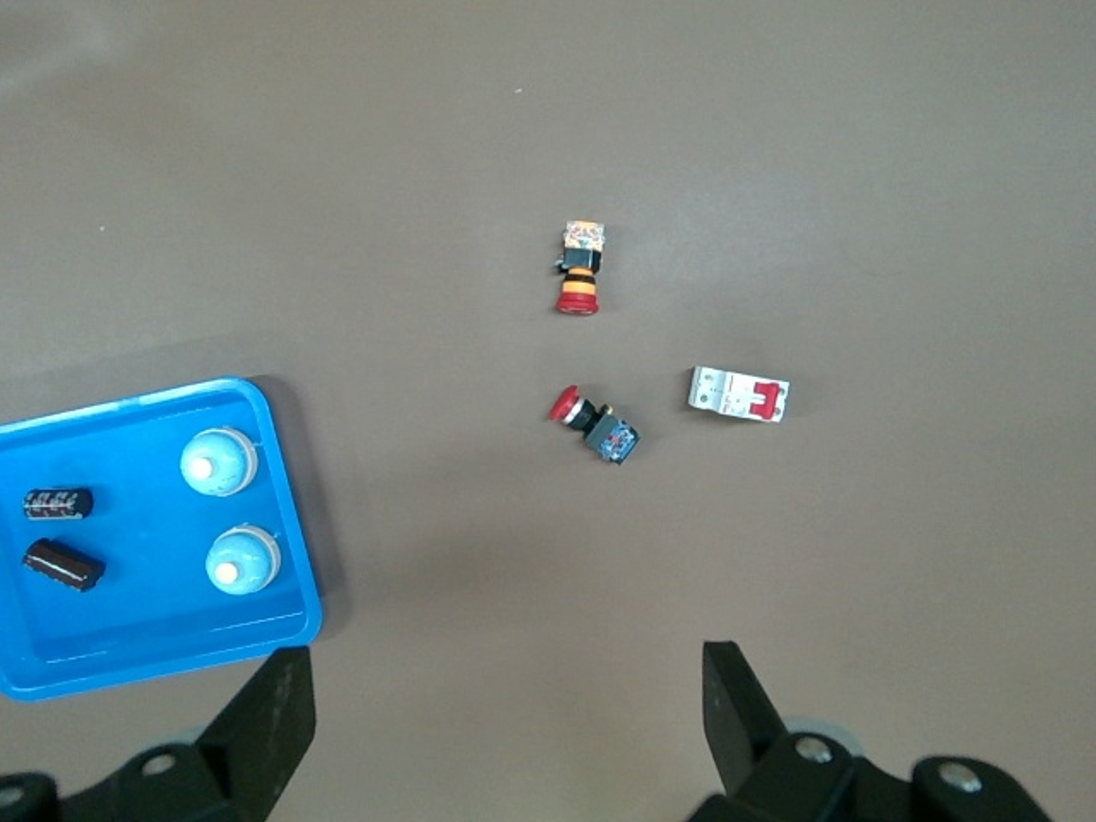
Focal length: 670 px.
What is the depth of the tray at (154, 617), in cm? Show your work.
Real size ≈ 26.4 cm
Opposite edges: (111, 404), (166, 674)
Size in the image = sqrt((166 - 111)^2 + (674 - 404)^2) = 276 px
Depth = focal length * real size / size in the image = 670 * 26.4 / 276 = 64.1 cm
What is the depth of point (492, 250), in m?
0.606
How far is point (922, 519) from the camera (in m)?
0.622
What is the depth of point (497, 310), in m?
0.612
